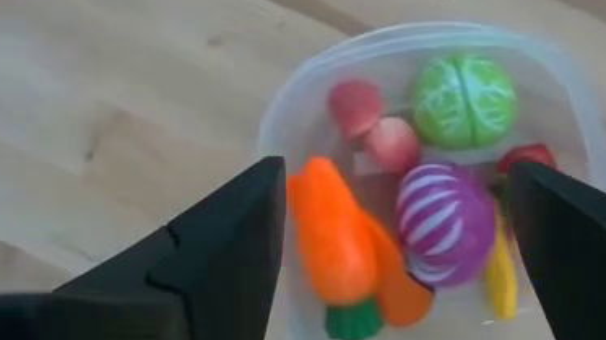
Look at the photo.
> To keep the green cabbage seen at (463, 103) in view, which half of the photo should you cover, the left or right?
Left.
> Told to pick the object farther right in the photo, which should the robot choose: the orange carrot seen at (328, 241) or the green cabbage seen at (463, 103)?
The green cabbage.
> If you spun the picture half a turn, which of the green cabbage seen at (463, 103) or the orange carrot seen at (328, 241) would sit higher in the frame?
The orange carrot.
